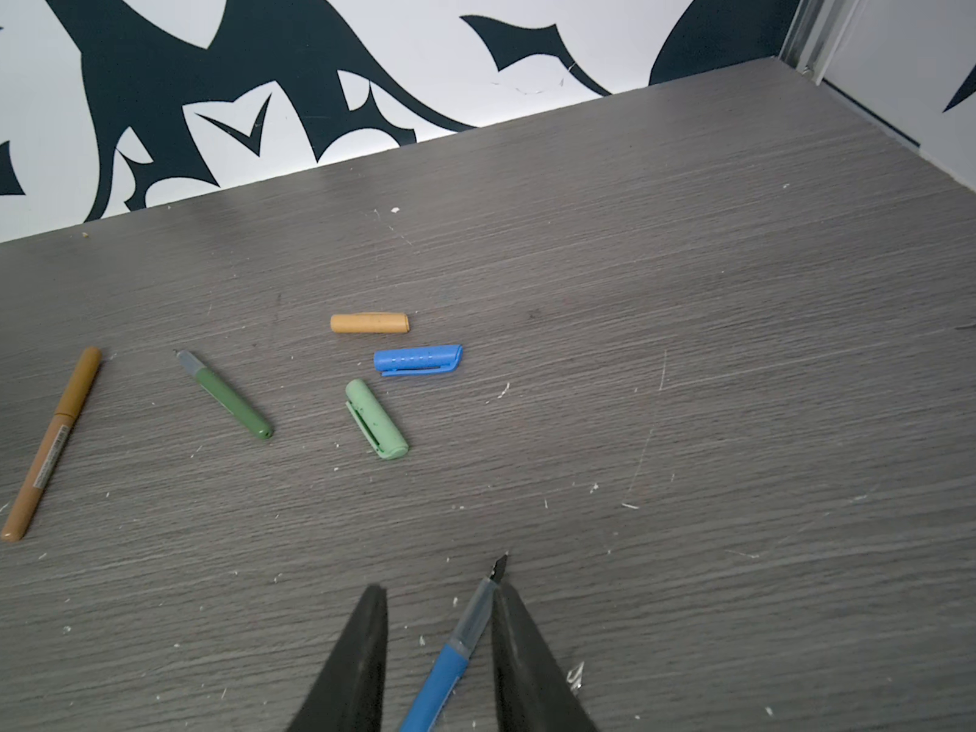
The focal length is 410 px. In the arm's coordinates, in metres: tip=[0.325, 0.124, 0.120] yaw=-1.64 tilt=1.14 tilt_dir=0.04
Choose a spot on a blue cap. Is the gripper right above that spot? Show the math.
Blue cap: pixel (418, 360)
Where the gripper would land: (495, 653)
Offset right in the image ~ -0.036 m
Offset up in the image ~ 0.151 m
Image right, in the arm's axes = (cos(yaw), sin(yaw)) = (cos(-1.64), sin(-1.64)) = (-0.069, -0.998)
Image up, in the arm's axes = (-sin(yaw), cos(yaw)) = (0.998, -0.069)
Move = offset right * image right + offset up * image up = -0.036 * (-0.069, -0.998) + 0.151 * (0.998, -0.069) = (0.153, 0.026) m
Goal = tip + move = (0.325, 0.124) + (0.153, 0.026) = (0.478, 0.150) m
Distance to move = sqrt(0.153**2 + 0.026**2) = 0.155 m
Lined up (within 0.02 m)? 0.155 >= 0.02, so no
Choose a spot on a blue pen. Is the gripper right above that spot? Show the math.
Blue pen: pixel (453, 659)
Where the gripper would land: (495, 653)
Offset right in the image ~ -0.017 m
Offset up in the image ~ -0.002 m
Image right, in the arm's axes = (cos(yaw), sin(yaw)) = (cos(-1.64), sin(-1.64)) = (-0.069, -0.998)
Image up, in the arm's axes = (-sin(yaw), cos(yaw)) = (0.998, -0.069)
Move = offset right * image right + offset up * image up = -0.017 * (-0.069, -0.998) + (-0.002) * (0.998, -0.069) = (-0.001, 0.017) m
Goal = tip + move = (0.325, 0.124) + (-0.001, 0.017) = (0.324, 0.141) m
Distance to move = sqrt((-0.001)**2 + 0.017**2) = 0.017 m
Lined up (within 0.02 m)? 0.017 < 0.02, so yes
